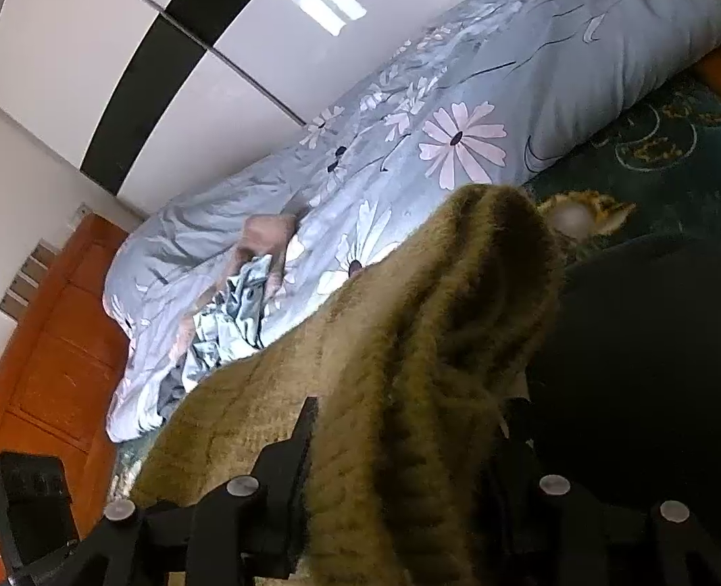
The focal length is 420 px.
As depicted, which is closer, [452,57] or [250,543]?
[250,543]

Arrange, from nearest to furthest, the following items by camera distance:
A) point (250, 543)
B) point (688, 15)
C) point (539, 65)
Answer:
point (250, 543), point (688, 15), point (539, 65)

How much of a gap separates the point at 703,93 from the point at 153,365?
4.730 ft

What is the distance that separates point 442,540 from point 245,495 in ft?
0.128

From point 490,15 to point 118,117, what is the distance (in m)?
1.784

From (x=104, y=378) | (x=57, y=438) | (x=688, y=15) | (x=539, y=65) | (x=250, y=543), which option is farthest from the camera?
(x=104, y=378)

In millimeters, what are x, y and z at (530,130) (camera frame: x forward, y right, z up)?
(422, 193, 189)

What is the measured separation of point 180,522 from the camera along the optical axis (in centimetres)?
7.1

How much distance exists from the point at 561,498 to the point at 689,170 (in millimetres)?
388

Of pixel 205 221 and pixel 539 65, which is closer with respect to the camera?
pixel 539 65

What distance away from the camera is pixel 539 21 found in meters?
0.488

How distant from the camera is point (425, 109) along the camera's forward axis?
638mm

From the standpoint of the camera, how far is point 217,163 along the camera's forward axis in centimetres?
186.1

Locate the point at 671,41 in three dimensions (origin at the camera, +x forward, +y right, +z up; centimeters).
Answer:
(30.1, 34.2, 28.9)

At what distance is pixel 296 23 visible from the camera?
1365mm

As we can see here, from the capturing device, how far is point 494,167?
1.479 ft

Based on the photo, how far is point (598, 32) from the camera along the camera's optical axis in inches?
14.55

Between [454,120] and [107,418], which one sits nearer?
[454,120]

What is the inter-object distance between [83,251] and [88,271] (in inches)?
4.72

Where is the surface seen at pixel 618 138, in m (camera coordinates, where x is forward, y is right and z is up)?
(0.374, 0.285, 0.175)

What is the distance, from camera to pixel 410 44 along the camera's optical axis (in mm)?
1081

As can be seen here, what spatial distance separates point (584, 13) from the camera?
402 mm

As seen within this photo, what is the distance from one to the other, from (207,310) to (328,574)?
74.9 centimetres
